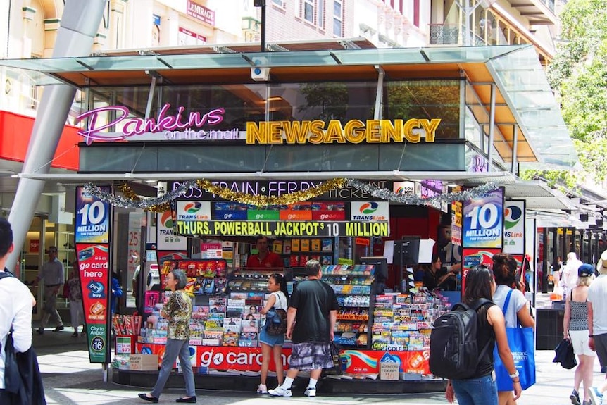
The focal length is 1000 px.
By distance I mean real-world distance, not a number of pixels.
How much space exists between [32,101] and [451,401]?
15.3 meters

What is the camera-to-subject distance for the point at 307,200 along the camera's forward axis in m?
13.5

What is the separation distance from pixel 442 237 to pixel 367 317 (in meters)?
7.30

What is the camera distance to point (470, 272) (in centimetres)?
741

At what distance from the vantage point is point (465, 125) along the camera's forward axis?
1263 centimetres

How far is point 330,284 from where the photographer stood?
13.2m

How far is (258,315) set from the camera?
43.5 feet

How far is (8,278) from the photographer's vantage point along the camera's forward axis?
578 centimetres

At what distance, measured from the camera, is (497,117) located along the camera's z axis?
54.1 ft

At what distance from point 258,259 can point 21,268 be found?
32.9ft

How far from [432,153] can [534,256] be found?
362 inches

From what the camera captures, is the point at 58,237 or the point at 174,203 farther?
the point at 58,237

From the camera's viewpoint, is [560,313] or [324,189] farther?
[560,313]

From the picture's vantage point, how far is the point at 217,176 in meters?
12.8

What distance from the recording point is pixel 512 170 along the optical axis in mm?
16734

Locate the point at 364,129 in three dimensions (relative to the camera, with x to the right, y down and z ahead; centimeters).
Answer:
(78, -93, 1284)

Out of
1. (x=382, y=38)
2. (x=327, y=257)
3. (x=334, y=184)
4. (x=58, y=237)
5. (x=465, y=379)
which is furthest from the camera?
(x=382, y=38)

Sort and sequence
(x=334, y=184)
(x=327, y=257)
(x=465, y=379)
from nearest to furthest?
(x=465, y=379) < (x=334, y=184) < (x=327, y=257)

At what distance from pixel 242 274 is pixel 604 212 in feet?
118

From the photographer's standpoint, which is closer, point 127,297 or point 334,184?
point 334,184

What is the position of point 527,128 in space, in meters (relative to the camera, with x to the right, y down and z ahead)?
(3.71, -1.23, 16.55)

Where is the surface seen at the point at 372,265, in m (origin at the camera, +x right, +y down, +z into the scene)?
(0.94, 0.85, 13.59)

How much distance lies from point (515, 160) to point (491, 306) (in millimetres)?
10510
